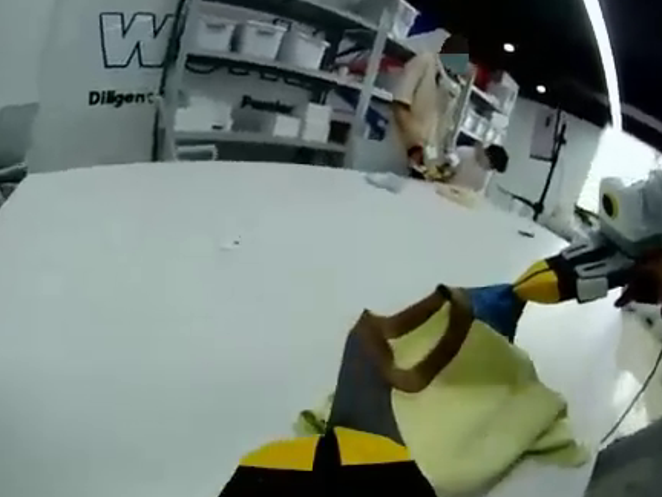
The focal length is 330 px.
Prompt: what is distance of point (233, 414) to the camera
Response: 234 mm

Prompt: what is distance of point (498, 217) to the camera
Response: 1426 mm

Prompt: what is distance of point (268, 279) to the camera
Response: 436 mm

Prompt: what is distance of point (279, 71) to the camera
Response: 2420 mm

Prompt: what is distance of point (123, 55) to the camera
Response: 1727 mm

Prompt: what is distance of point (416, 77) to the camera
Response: 1546 mm

